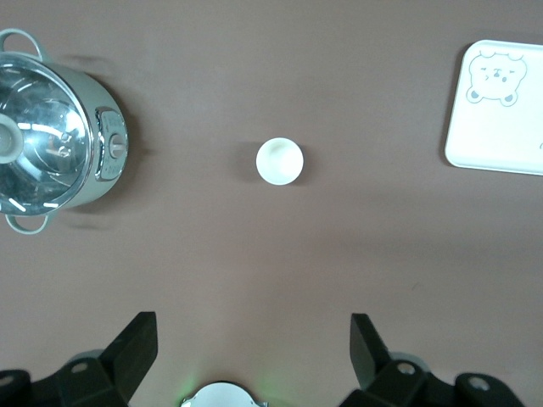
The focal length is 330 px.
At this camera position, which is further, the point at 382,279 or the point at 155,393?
the point at 155,393

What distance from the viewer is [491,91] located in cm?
58.8

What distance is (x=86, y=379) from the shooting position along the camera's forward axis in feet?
0.33

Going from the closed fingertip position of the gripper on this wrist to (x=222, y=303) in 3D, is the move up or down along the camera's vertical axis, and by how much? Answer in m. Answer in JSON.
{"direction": "down", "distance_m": 0.140}

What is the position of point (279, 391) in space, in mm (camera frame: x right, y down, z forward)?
(12, 409, 725)

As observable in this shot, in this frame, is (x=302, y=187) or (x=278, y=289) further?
(x=278, y=289)

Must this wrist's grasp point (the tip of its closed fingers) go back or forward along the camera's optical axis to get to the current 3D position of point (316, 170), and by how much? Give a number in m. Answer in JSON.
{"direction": "forward", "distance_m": 0.461}

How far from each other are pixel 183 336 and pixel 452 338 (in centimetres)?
57.2

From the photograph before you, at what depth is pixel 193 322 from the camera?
2.277 feet

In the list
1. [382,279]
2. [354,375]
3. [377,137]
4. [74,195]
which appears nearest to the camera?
[74,195]

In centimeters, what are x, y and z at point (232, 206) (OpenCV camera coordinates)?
(-8.2, -0.1, 64.3)

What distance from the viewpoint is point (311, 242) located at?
0.65 meters

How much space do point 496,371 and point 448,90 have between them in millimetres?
603

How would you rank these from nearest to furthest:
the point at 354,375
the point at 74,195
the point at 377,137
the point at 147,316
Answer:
the point at 147,316
the point at 74,195
the point at 377,137
the point at 354,375

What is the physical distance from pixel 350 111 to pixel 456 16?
0.24 meters

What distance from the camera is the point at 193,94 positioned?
0.60 m

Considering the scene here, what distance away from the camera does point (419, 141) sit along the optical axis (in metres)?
0.61

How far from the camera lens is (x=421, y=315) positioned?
2.235ft

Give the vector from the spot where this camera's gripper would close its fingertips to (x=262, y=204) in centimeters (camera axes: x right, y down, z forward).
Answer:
(-1.2, -6.7, 47.7)

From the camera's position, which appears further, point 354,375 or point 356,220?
point 354,375

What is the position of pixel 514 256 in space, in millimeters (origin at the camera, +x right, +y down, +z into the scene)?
(481, 99, 652)

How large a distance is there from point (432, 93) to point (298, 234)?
1.177 ft

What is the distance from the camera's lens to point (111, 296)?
2.250 ft

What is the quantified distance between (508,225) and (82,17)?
884 millimetres

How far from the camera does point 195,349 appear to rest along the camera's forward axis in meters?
0.71

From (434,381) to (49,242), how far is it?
29.79 inches

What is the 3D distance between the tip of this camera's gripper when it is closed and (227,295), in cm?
53.7
